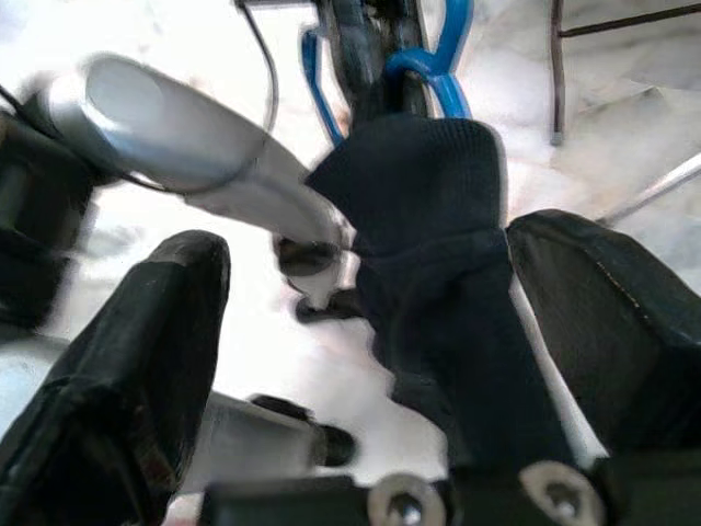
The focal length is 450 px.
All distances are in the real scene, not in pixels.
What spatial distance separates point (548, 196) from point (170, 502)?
1.00m

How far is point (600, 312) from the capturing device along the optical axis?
7.0cm

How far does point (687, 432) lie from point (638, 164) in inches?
42.43

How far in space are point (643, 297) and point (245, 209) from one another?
14.96 inches

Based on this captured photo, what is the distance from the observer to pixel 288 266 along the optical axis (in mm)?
551

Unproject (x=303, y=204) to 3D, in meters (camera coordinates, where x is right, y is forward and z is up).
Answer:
(-0.048, 0.445, 0.053)

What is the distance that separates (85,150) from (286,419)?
26.3 centimetres

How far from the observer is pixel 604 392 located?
72mm

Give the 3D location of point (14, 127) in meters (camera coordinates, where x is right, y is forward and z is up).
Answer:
(-0.204, 0.265, 0.078)

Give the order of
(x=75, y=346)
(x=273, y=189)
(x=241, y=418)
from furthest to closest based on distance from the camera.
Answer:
(x=273, y=189), (x=241, y=418), (x=75, y=346)

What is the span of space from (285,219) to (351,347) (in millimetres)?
472

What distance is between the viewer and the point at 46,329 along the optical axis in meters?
0.27

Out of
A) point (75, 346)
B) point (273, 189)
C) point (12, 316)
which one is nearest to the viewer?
point (75, 346)

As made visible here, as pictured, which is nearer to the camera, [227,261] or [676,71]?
[227,261]

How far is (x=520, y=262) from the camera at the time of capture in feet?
0.33

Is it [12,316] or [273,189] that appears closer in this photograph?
[12,316]

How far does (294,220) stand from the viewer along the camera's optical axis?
45.8cm

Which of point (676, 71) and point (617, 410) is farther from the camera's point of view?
point (676, 71)

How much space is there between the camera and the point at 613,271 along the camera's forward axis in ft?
0.22

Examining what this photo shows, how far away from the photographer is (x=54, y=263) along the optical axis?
0.28 metres

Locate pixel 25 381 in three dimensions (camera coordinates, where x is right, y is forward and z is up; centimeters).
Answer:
(-15.7, 21.2, -6.0)

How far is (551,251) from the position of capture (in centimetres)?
8.4

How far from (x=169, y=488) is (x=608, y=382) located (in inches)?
2.82
